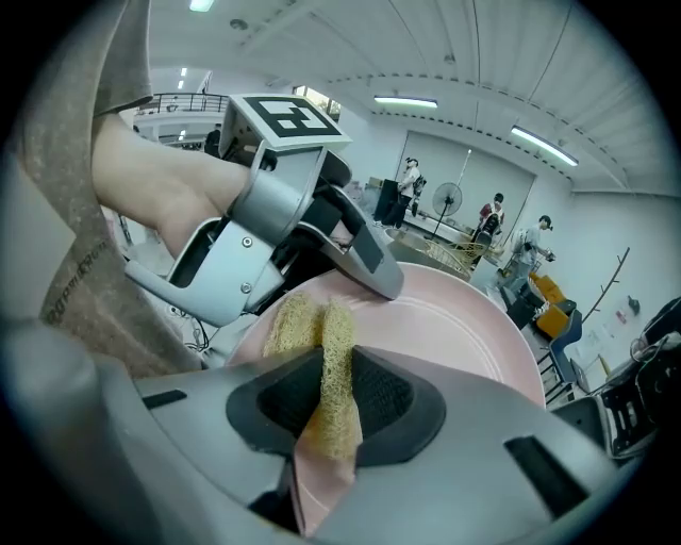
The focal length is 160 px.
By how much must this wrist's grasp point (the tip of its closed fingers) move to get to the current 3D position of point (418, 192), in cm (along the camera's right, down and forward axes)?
(151.2, -150.3, 261.9)

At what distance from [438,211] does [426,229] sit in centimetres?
60.6

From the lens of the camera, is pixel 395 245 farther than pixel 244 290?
Yes

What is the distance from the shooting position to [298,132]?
9.2cm

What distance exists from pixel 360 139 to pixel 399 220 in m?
3.01

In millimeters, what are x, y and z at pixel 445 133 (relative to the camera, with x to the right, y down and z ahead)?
(2565, -3273, 2798)

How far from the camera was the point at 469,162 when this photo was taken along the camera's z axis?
2785 mm

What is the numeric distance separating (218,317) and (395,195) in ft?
12.46

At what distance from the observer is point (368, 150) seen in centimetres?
410.4

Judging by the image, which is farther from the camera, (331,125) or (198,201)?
(331,125)

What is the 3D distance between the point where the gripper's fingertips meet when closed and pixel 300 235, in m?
0.08

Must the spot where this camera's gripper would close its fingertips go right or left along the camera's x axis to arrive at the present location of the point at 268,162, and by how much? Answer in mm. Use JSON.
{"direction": "left", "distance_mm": 39}

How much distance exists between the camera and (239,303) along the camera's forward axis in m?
0.09

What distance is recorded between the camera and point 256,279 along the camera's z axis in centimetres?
9.5

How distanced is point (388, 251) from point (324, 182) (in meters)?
0.08

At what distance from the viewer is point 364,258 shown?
0.395 feet

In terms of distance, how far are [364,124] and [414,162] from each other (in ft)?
8.89

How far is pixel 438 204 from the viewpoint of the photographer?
10.679 ft

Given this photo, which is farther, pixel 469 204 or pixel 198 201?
pixel 469 204

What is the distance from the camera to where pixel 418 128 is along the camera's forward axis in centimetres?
309.5

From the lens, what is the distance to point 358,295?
14.6cm

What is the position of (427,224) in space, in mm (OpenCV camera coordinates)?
(2248, -1134, 3768)

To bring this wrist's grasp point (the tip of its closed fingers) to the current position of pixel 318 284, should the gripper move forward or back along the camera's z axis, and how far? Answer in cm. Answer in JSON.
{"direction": "forward", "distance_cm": 2.8}

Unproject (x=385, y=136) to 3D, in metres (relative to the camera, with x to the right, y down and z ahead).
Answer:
(1.281, -3.663, 3.663)

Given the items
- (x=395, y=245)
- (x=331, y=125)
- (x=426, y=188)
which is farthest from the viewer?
(x=426, y=188)

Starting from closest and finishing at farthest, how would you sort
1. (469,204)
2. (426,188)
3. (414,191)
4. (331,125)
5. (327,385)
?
(327,385)
(331,125)
(414,191)
(469,204)
(426,188)

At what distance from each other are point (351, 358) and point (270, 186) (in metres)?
0.11
